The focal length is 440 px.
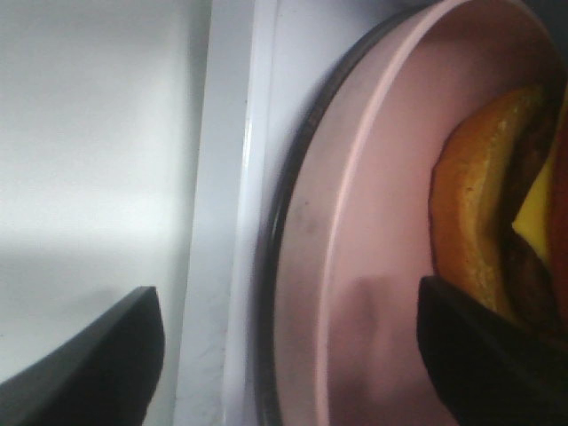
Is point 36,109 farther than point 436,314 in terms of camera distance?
Yes

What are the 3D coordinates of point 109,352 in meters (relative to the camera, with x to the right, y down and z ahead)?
(-0.035, 0.032, 0.090)

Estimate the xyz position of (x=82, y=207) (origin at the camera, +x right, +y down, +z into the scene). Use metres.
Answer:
(-0.063, 0.004, 0.140)

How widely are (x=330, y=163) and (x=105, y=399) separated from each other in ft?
0.227

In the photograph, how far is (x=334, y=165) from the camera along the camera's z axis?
10.3cm

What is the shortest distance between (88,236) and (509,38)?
160 millimetres

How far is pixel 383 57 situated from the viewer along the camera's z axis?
0.367 ft

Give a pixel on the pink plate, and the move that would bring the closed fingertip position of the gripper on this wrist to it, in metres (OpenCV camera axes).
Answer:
[355, 266], offset (0.025, -0.006, 0.037)

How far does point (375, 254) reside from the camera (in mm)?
163

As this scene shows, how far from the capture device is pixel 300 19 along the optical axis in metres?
0.141

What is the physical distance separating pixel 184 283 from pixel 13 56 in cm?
9.0

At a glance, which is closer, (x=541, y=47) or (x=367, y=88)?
(x=367, y=88)

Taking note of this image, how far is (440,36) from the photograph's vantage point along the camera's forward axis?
153 mm

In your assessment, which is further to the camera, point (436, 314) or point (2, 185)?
point (2, 185)

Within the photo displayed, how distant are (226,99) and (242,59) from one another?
0.013 m

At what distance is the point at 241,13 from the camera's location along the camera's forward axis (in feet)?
0.418

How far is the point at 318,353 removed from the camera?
0.095 m

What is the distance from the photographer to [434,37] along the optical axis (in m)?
0.153
